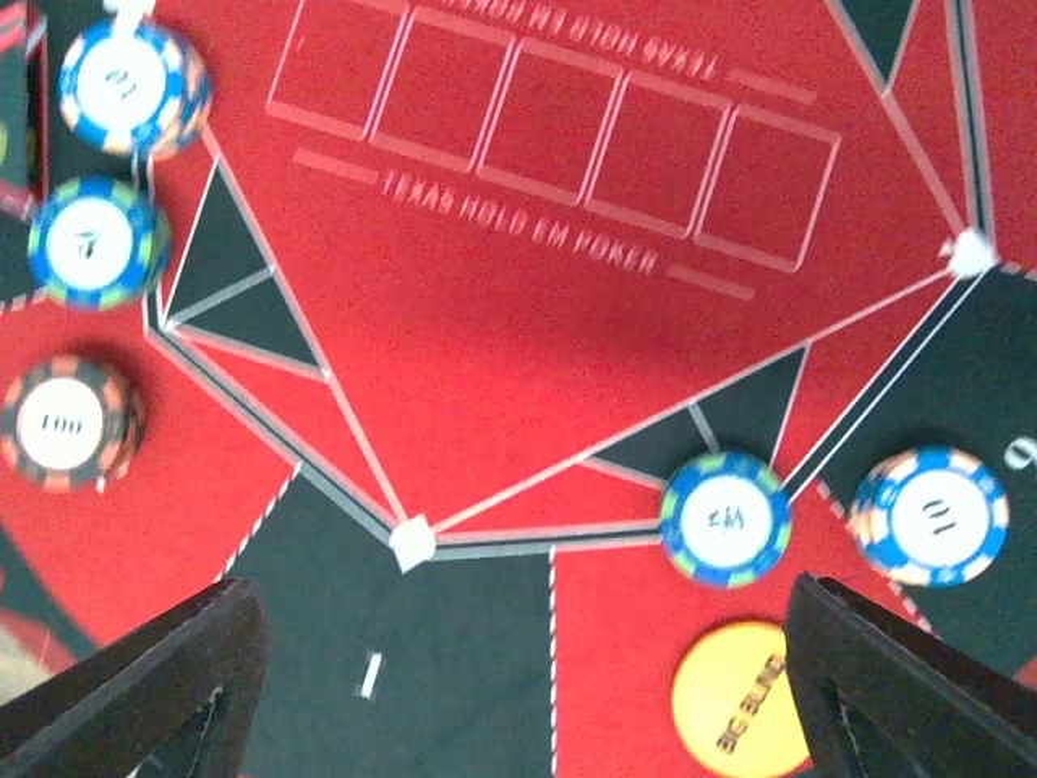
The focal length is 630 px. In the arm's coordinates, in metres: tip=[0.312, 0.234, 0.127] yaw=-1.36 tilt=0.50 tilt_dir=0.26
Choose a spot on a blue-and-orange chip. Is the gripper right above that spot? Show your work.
Blue-and-orange chip: pixel (927, 516)
Going straight down, the gripper lands at: (533, 515)
Error right in the picture ≈ 0.119 m
Error up in the picture ≈ 0.002 m
Picture right, in the arm's axes = (cos(yaw), sin(yaw)) = (cos(-1.36), sin(-1.36)) = (0.209, -0.978)
Picture up, in the arm's axes = (-sin(yaw), cos(yaw)) = (0.978, 0.209)
Move = error right * picture right + error up * picture up = 0.119 * (0.209, -0.978) + 0.002 * (0.978, 0.209) = (0.027, -0.116) m
New position = tip + move = (0.312, 0.234) + (0.027, -0.116) = (0.339, 0.118) m
Length of the move = sqrt(0.027^2 + (-0.116)^2) = 0.119 m
Lined up (within 0.02 m)? 0.119 >= 0.02, so no
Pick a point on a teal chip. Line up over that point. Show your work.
Teal chip: pixel (725, 516)
Going straight down, the gripper lands at: (533, 515)
Error right in the picture ≈ 0.060 m
Error up in the picture ≈ 0.002 m
Picture right, in the arm's axes = (cos(yaw), sin(yaw)) = (cos(-1.36), sin(-1.36)) = (0.209, -0.978)
Picture up, in the arm's axes = (-sin(yaw), cos(yaw)) = (0.978, 0.209)
Move = error right * picture right + error up * picture up = 0.060 * (0.209, -0.978) + 0.002 * (0.978, 0.209) = (0.014, -0.058) m
New position = tip + move = (0.312, 0.234) + (0.014, -0.058) = (0.326, 0.176) m
Length of the move = sqrt(0.014^2 + (-0.058)^2) = 0.060 m
Lined up before the move (within 0.02 m)? 0.060 >= 0.02, so no
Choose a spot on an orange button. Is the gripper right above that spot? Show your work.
Orange button: pixel (741, 710)
Going straight down, the gripper lands at: (533, 515)
Error right in the picture ≈ 0.066 m
Error up in the picture ≈ -0.061 m
Picture right, in the arm's axes = (cos(yaw), sin(yaw)) = (cos(-1.36), sin(-1.36)) = (0.209, -0.978)
Picture up, in the arm's axes = (-sin(yaw), cos(yaw)) = (0.978, 0.209)
Move = error right * picture right + error up * picture up = 0.066 * (0.209, -0.978) + (-0.061) * (0.978, 0.209) = (-0.046, -0.077) m
New position = tip + move = (0.312, 0.234) + (-0.046, -0.077) = (0.266, 0.157) m
Length of the move = sqrt((-0.046)^2 + (-0.077)^2) = 0.090 m
Lined up (within 0.02 m)? 0.090 >= 0.02, so no
